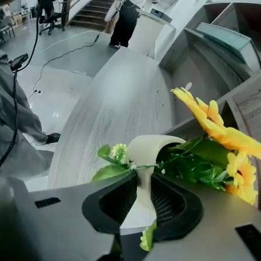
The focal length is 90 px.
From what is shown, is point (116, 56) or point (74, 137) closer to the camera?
point (74, 137)

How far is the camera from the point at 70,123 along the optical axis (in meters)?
0.24

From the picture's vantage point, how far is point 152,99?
370 millimetres

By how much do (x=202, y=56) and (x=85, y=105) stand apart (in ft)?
1.81

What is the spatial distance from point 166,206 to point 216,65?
0.45 m

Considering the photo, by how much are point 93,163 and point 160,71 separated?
62.3 cm

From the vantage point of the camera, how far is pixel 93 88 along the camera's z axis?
302 millimetres

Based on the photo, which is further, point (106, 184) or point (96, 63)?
point (96, 63)

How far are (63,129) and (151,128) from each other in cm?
26.9

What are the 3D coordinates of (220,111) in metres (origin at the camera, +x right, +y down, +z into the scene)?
(0.177, -0.041, 0.122)

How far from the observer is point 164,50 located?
0.90 metres

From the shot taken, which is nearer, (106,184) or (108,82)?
(106,184)

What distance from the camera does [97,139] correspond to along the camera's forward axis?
0.793ft

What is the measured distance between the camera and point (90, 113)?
0.868 ft

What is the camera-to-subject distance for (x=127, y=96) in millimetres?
332

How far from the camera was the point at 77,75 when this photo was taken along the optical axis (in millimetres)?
812

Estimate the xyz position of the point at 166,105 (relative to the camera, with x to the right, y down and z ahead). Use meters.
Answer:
(0.168, -0.120, 0.387)
